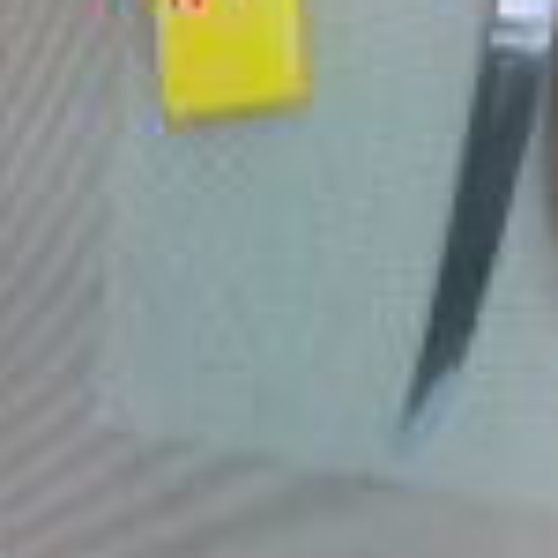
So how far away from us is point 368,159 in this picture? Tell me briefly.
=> Seen from the camera, point 368,159 lies at a depth of 25 cm.
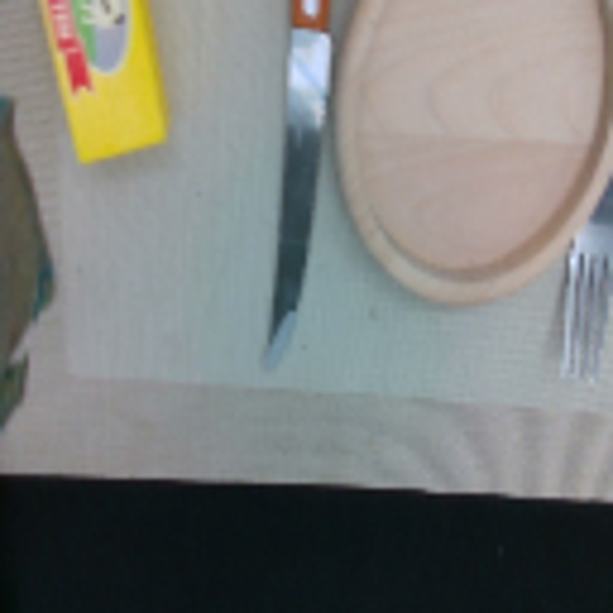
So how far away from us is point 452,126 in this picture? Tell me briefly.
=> Seen from the camera, point 452,126 lies at a depth of 25 cm.
